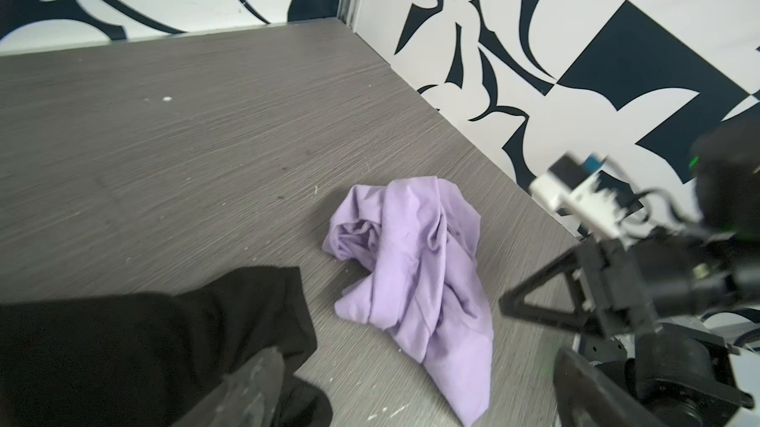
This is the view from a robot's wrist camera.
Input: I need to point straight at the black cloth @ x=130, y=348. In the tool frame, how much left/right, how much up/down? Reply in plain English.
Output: Move 19.9 centimetres left and 8.7 centimetres down.
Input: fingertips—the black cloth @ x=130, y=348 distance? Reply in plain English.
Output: About 23.1 centimetres.
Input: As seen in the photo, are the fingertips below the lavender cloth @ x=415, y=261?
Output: Yes.
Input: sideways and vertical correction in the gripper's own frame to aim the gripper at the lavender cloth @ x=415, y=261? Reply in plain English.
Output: Shift 0.8 centimetres right and 9.8 centimetres down.
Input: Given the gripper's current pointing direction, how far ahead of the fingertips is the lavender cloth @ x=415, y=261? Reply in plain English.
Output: Something like 18.6 centimetres.
